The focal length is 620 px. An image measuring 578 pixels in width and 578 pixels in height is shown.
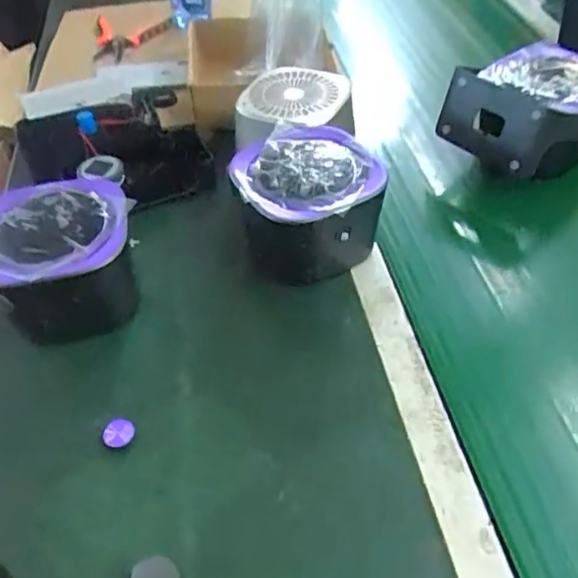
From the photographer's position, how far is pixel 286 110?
26.99 inches

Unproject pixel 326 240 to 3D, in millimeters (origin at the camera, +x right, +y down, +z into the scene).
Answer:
(36, -46, 589)

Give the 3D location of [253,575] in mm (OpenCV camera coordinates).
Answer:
(-25, 205, 440)

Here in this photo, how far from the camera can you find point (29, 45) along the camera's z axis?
43.21 inches

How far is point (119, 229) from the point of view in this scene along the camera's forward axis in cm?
56.1

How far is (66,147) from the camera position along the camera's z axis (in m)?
0.772

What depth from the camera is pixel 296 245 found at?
0.592m

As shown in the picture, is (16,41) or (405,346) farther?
(16,41)

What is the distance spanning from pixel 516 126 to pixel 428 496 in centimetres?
42.6

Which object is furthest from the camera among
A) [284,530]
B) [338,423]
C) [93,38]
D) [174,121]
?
[93,38]

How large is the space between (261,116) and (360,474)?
0.391 m

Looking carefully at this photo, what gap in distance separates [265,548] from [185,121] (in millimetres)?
576

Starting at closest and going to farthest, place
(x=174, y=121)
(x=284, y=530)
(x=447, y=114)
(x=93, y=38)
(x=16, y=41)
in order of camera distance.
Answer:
(x=284, y=530) → (x=447, y=114) → (x=174, y=121) → (x=93, y=38) → (x=16, y=41)

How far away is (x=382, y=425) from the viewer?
52.9cm

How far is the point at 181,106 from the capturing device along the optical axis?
82.2cm

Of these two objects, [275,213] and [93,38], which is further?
[93,38]

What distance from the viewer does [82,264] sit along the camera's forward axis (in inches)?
20.69

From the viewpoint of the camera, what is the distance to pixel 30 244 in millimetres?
555

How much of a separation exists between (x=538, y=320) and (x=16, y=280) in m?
0.681

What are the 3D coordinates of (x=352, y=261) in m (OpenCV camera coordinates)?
(0.064, -0.029, 0.628)

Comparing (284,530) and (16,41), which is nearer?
(284,530)

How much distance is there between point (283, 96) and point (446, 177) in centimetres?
25.9

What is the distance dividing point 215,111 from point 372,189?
28.9 centimetres
